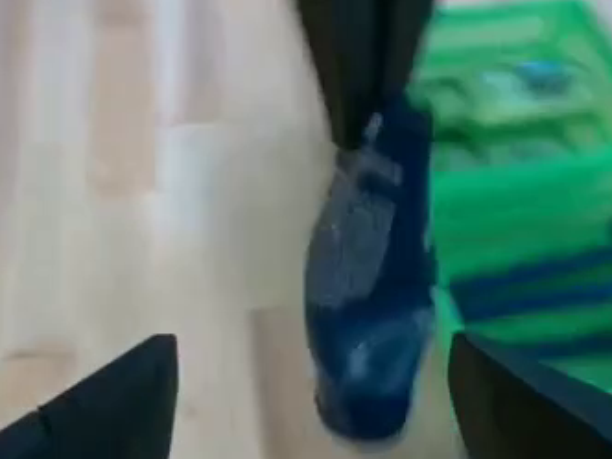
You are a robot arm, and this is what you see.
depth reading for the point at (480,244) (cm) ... 33
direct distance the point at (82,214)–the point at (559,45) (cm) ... 30
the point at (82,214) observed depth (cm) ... 33
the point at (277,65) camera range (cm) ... 40
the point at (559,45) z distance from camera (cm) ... 37
